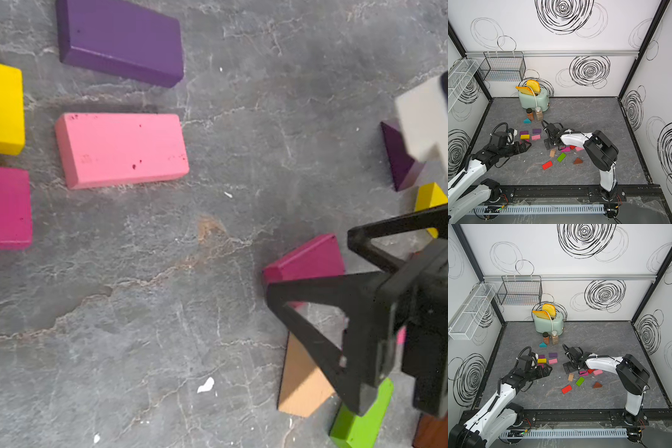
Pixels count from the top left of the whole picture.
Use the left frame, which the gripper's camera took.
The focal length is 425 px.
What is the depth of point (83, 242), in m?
0.20
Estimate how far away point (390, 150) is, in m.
0.36
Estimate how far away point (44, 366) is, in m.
0.18
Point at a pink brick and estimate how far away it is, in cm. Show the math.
Location: (123, 150)
Endpoints: (60, 153), (184, 140)
Apparent size = √((184 − 60)² + (153 − 140)²) = 125 px
Physical size ≈ 6.2 cm
Depth = focal length × physical size / apparent size = 425 × 6.2 / 125 = 21.1 cm
